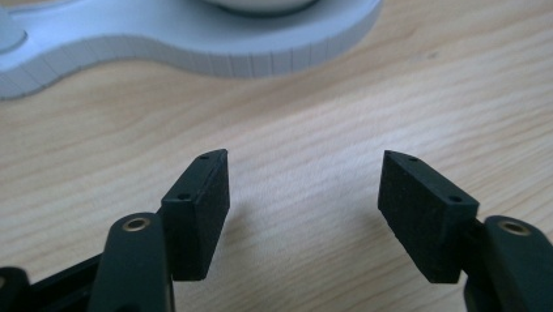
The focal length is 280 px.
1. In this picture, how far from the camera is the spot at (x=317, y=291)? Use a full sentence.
Relative to the camera, the spot at (x=317, y=291) sits at a depth of 9.8 centimeters.
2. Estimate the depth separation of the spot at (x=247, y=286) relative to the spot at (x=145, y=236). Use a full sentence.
The offset in depth of the spot at (x=247, y=286) relative to the spot at (x=145, y=236) is 3.8 centimeters.
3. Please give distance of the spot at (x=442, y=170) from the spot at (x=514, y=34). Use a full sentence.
Measured in 3D, the distance from the spot at (x=442, y=170) to the spot at (x=514, y=34) is 10.6 centimeters.
